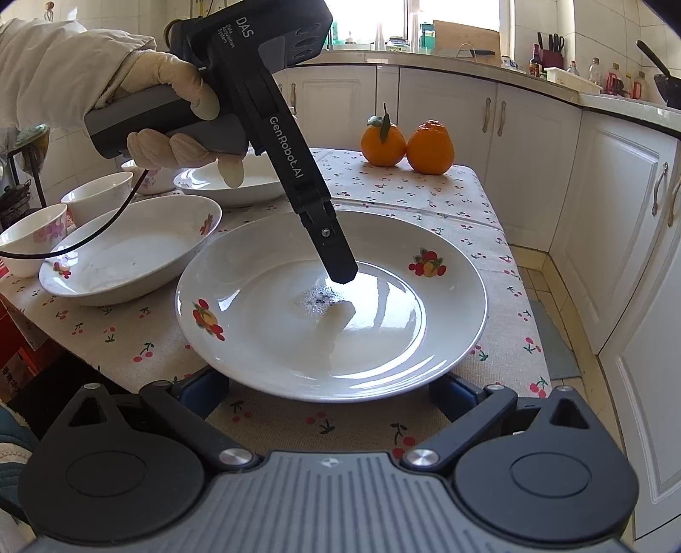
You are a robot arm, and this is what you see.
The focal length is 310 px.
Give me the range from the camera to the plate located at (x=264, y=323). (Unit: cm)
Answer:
Roughly 16.9 cm
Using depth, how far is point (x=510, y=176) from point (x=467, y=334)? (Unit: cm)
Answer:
Roughly 123.8 cm
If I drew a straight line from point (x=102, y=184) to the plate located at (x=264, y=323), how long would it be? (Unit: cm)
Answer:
Roughly 38.0 cm
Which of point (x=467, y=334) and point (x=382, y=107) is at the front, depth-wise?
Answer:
Point (x=467, y=334)
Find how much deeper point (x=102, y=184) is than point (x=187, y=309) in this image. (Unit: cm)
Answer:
Roughly 20.7 cm
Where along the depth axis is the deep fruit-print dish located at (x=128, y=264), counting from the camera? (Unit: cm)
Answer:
Roughly 24.4 cm
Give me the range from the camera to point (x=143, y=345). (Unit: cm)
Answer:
Roughly 17.3 cm
